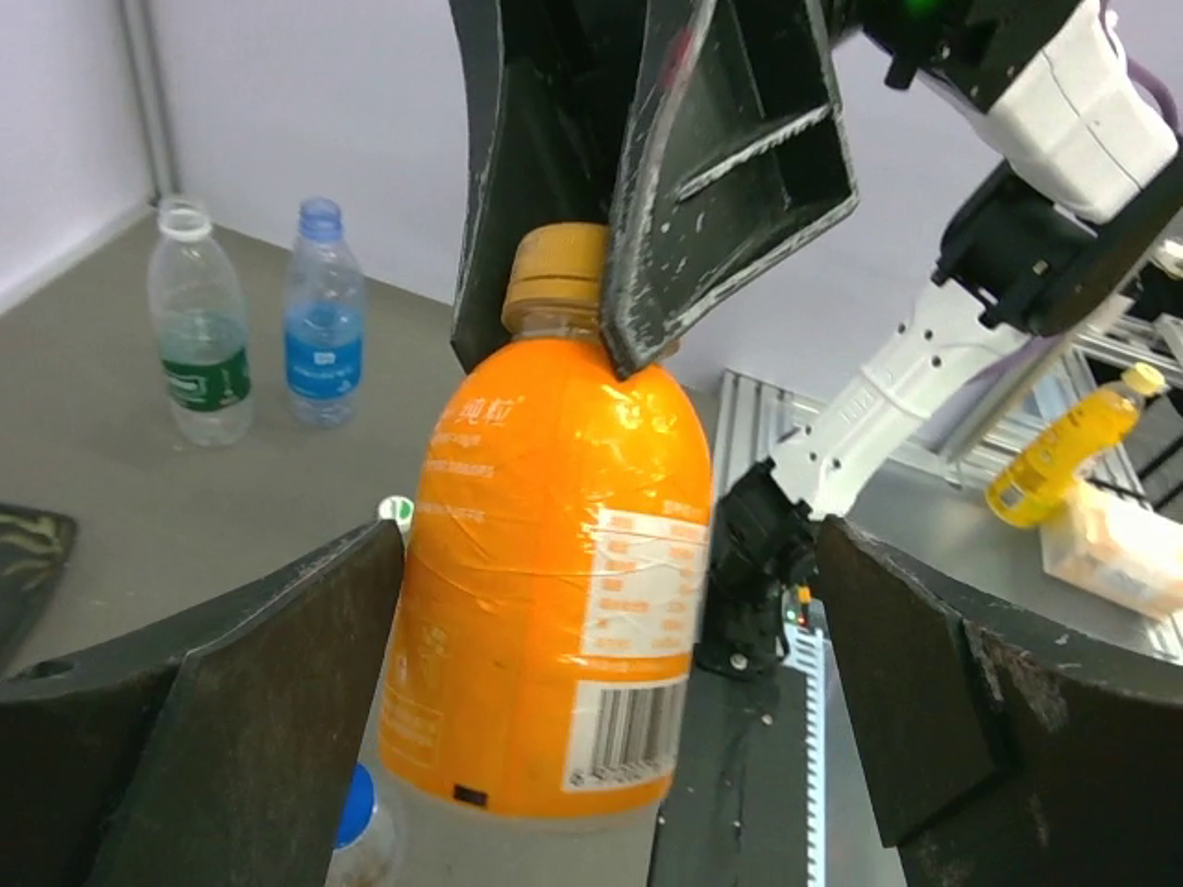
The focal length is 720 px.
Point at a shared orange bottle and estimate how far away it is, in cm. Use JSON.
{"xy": [536, 692], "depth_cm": 12.6}
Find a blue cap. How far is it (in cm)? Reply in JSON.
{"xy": [363, 804], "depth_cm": 27.3}
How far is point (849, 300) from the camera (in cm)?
81.2
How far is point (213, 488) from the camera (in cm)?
61.3
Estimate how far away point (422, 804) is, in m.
0.490
